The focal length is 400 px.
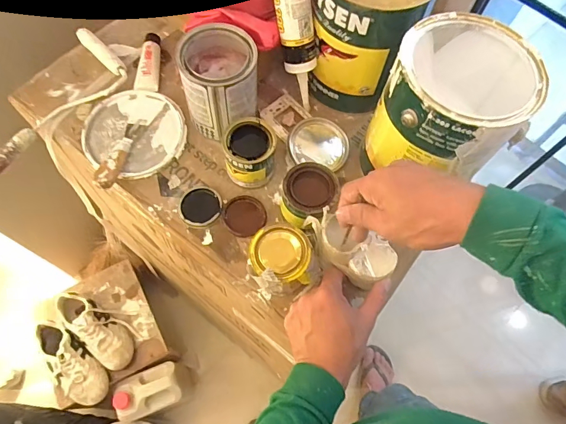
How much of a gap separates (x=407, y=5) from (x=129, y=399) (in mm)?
1092

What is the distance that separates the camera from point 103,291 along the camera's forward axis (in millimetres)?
1163

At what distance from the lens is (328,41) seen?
551 mm

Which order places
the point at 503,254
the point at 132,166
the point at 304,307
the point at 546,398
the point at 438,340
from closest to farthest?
the point at 503,254 → the point at 304,307 → the point at 132,166 → the point at 546,398 → the point at 438,340

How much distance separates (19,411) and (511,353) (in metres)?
1.477

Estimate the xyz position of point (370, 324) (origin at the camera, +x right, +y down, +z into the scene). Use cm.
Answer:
(10.2, 13.2, 47.0)

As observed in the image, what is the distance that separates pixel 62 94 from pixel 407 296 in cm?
134.0

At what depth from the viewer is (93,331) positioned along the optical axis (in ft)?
3.447

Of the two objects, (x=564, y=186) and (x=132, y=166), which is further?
(x=564, y=186)

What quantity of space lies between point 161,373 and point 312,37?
37.74 inches

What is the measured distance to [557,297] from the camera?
1.021 feet

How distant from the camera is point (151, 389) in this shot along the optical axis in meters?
1.087

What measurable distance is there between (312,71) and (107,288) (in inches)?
35.55

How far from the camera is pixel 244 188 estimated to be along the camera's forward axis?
59.3 centimetres

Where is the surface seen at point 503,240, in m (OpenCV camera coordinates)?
(0.172, 0.022, 0.314)

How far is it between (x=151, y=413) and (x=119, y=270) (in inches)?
15.97

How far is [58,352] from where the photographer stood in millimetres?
1008

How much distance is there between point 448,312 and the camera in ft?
4.908

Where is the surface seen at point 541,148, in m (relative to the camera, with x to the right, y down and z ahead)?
(1.027, -0.253, 1.597)

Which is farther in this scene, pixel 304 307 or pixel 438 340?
pixel 438 340

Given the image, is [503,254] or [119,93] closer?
[503,254]

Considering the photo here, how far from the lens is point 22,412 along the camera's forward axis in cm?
96.1

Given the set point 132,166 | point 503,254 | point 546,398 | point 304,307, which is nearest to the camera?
point 503,254
